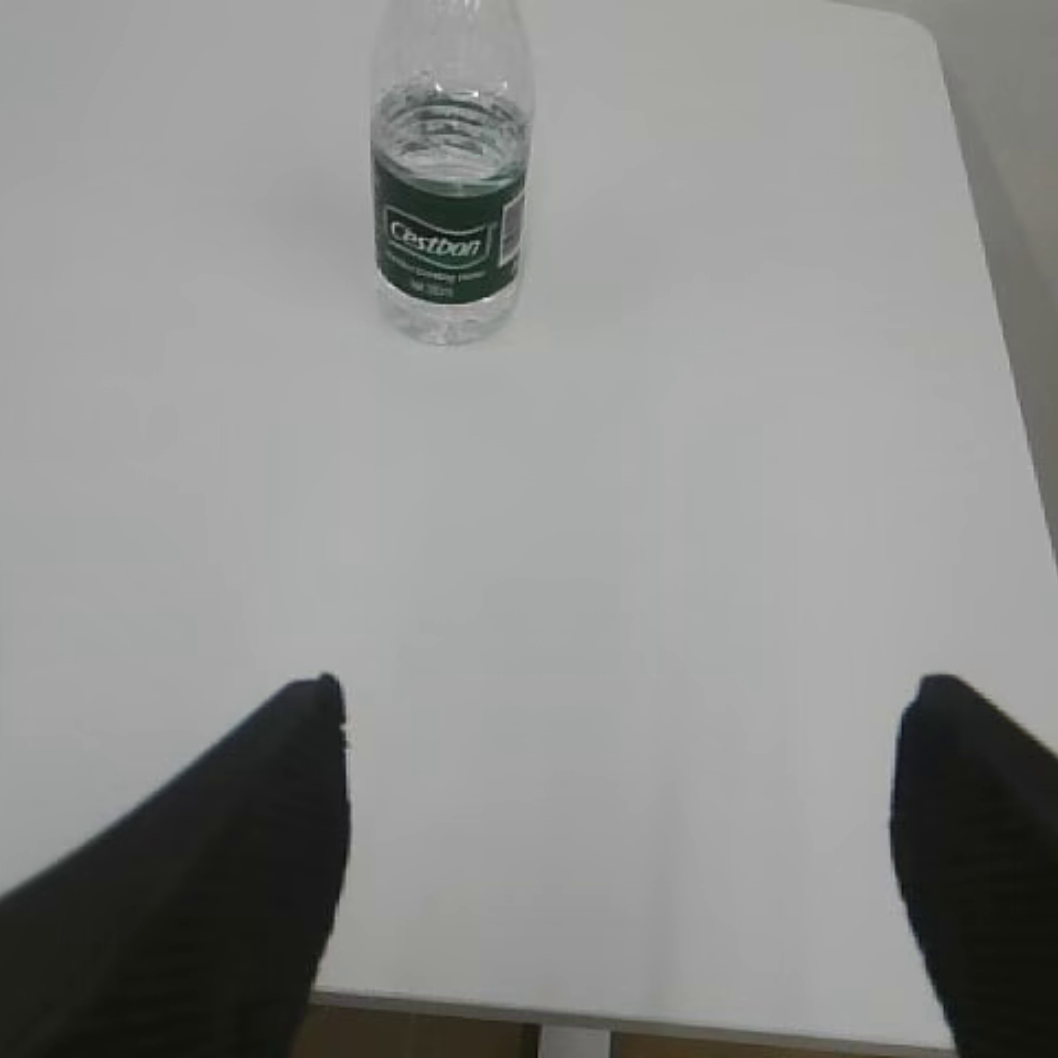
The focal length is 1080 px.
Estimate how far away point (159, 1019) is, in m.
0.07
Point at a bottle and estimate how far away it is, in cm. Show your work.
Position in the image: (448, 181)
Edges: (371, 173), (527, 173)
Apparent span = 527 − 371 = 156 px
Physical span ≈ 5.9 cm
Depth = focal length × physical span ÷ apparent span = 1080 × 5.9 ÷ 156 = 40.8 cm
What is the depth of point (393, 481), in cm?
41.9
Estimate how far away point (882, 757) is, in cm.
38.6
